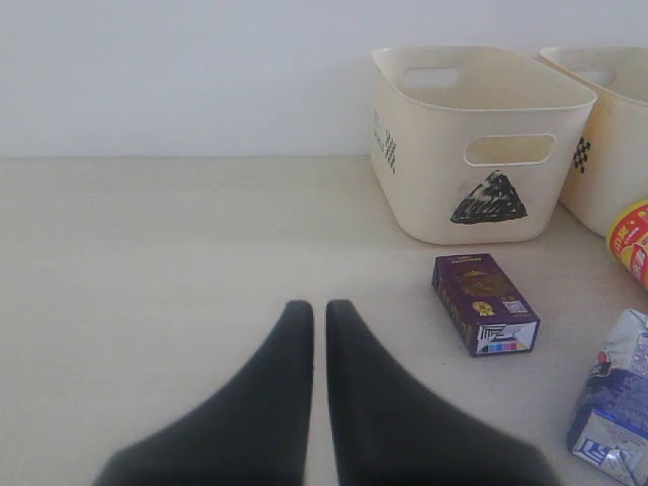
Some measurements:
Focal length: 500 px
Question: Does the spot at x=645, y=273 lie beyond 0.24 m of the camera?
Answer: yes

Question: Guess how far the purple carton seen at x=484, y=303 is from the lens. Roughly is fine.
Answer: 37 cm

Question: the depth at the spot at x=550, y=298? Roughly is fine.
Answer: 43 cm

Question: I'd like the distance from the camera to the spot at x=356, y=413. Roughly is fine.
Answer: 7 cm

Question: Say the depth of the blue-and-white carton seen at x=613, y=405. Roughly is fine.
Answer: 28 cm

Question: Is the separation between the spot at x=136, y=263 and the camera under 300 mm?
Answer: no

